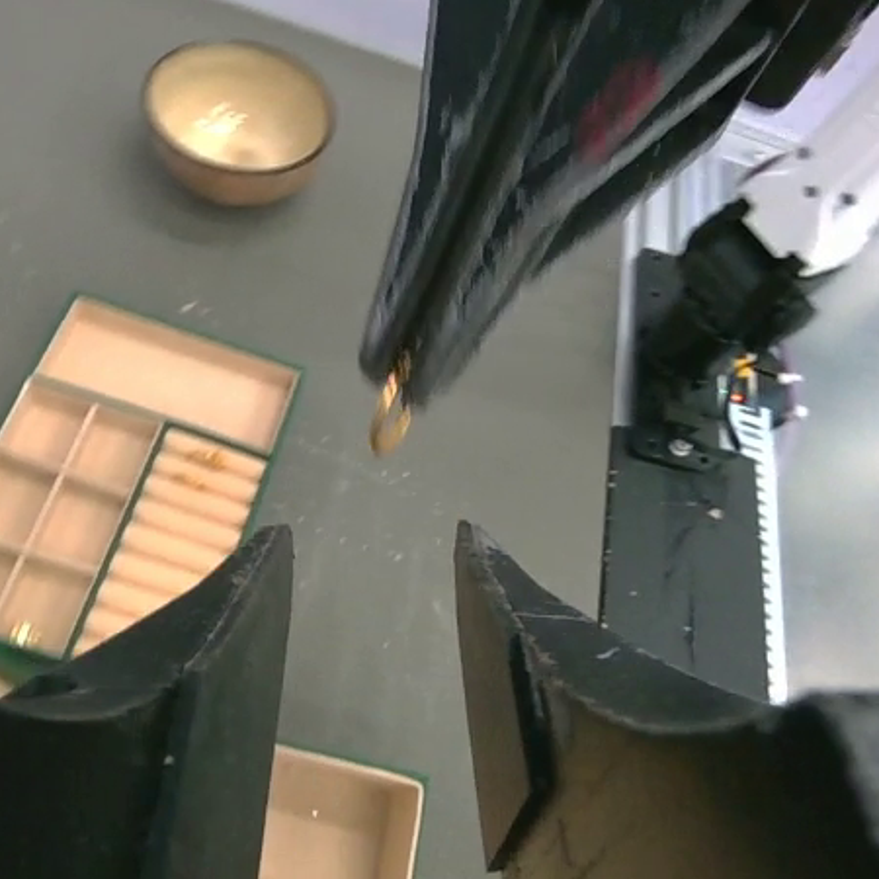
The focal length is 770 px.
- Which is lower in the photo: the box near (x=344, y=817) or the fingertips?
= the box near (x=344, y=817)
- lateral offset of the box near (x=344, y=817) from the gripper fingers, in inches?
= left by 0.5
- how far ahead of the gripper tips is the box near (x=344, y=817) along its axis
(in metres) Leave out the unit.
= 0.026
